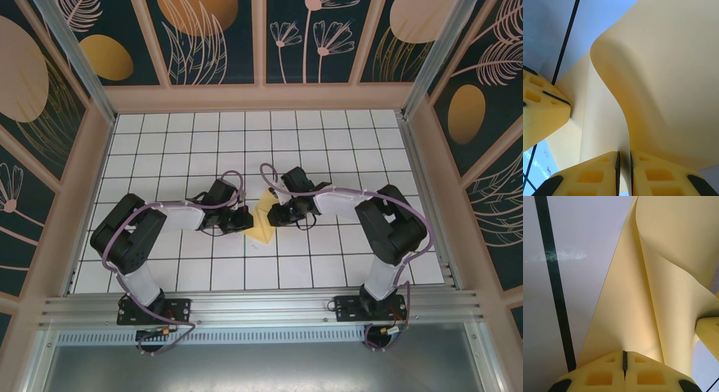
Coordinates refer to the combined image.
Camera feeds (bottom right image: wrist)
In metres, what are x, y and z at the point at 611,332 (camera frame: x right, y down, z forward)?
(-0.005, 0.019, 0.088)

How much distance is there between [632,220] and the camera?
0.082 metres

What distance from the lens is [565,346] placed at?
7.3 cm

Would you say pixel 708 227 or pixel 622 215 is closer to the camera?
pixel 622 215

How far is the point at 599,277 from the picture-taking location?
0.077 meters

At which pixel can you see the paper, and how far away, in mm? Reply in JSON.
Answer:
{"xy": [658, 278], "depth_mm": 87}

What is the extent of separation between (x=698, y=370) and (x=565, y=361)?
0.141 metres

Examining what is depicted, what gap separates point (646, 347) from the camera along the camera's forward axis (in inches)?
4.23

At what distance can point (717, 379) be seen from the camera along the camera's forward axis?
20.5 cm

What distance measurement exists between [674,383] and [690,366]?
0.071 m

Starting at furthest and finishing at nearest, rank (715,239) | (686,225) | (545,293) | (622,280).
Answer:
(715,239) > (686,225) > (622,280) > (545,293)

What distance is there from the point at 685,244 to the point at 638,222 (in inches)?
1.71

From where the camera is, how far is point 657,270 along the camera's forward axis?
0.085m

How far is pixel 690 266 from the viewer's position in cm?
12.2

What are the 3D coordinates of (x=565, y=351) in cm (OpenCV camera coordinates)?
(-2.4, 2.5, 7.4)

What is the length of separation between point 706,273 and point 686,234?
1.70 inches

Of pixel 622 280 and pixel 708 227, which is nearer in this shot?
pixel 622 280

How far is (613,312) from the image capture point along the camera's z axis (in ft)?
0.282
